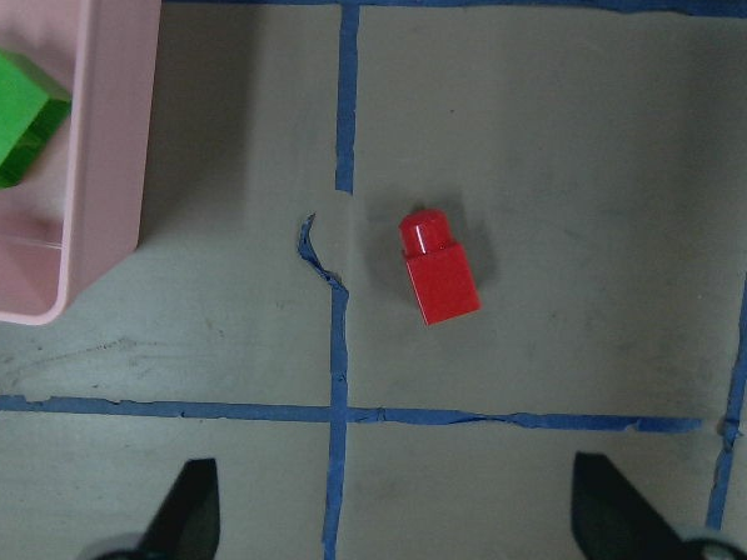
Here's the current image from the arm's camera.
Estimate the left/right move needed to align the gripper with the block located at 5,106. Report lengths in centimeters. left: 18.2
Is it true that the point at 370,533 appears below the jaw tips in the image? yes
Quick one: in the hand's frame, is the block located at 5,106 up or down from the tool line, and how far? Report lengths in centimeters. up: 12.2
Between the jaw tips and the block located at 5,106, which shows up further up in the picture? the block located at 5,106
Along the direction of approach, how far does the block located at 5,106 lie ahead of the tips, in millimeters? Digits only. 137
